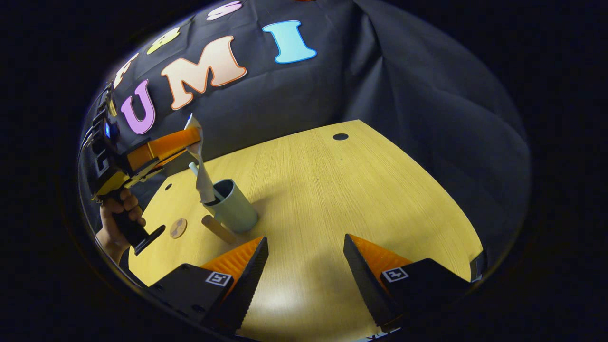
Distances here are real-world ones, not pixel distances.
The direct distance between pixel (425, 203) and pixel (296, 166) works out to 0.340 meters.
Between pixel (296, 166) and pixel (263, 235), the one that comes first in depth is pixel (263, 235).
Seen from the camera, pixel (305, 238) lies at a depth of 0.233 meters.
A straight line from pixel (263, 235) to pixel (314, 242) would be 0.096 meters long.
The depth of pixel (425, 203) is 0.215 meters.
Pixel (305, 238) and pixel (416, 201) sit about 0.220 meters from each other.
The z-distance from the camera to pixel (314, 242) is 0.222 meters.
